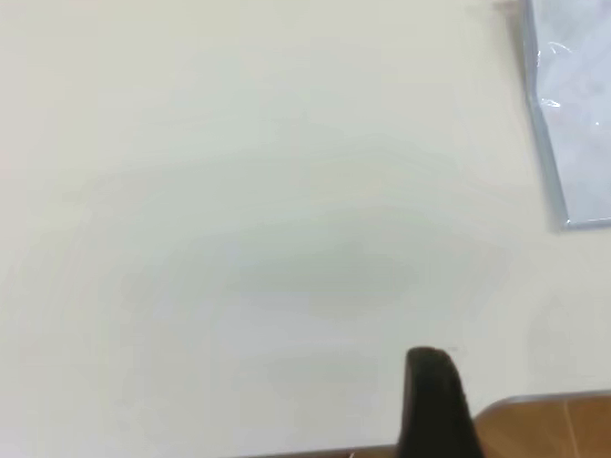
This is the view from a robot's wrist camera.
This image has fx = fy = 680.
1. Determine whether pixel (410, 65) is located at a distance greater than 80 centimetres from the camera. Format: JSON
{"result": false}
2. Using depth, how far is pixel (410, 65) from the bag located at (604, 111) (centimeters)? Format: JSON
{"result_cm": 15.9}
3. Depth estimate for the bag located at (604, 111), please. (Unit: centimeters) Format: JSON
{"result_cm": 54.2}
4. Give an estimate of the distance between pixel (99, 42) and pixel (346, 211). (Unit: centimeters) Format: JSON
{"result_cm": 26.8}
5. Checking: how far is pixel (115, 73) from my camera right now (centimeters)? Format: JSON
{"result_cm": 58.1}
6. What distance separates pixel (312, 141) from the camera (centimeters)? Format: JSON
{"result_cm": 54.4}
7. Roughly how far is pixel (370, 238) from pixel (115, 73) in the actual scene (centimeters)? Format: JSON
{"result_cm": 26.1}
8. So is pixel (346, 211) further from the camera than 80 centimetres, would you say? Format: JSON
{"result": false}
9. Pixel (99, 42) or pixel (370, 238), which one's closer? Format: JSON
{"result": "pixel (370, 238)"}
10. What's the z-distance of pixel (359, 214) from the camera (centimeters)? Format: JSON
{"result_cm": 51.3}
